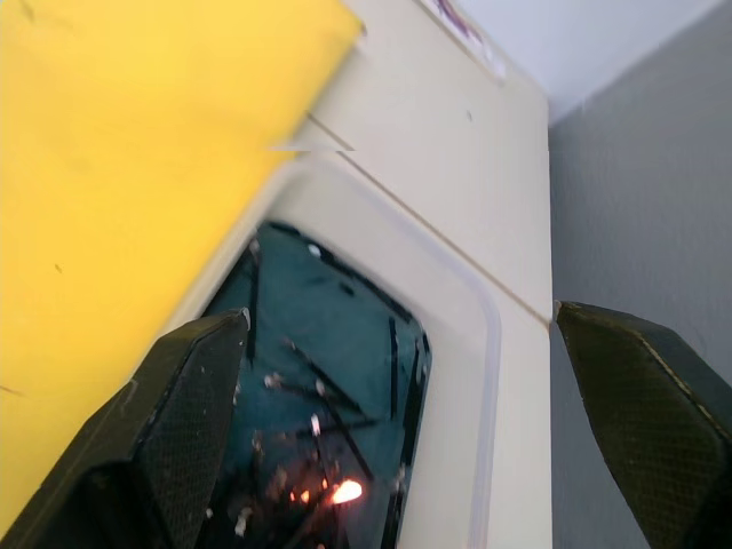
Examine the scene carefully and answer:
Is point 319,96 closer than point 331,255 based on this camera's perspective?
No

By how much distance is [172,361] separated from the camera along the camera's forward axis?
0.238 ft

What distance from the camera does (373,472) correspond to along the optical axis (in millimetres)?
226

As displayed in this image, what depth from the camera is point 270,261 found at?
232mm

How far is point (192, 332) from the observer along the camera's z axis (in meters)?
0.082

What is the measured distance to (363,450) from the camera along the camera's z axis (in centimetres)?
22.7

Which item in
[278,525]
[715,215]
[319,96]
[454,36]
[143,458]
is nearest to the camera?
[143,458]

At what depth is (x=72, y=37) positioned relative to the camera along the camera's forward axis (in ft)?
0.698

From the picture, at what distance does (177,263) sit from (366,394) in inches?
4.64

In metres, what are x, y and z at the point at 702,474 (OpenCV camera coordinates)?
(0.046, 0.028, 0.061)

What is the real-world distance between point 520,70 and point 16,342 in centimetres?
67.2

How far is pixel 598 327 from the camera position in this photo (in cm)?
8.6

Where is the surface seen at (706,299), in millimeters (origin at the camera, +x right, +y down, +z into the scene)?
(279, 24, 366)

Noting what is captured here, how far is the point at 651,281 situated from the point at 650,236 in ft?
0.181

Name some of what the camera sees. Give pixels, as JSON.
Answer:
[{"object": "clear tray", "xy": [486, 344]}]

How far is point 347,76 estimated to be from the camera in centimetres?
37.1

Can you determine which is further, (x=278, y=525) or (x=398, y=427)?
(x=398, y=427)

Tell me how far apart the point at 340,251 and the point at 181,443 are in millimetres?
203
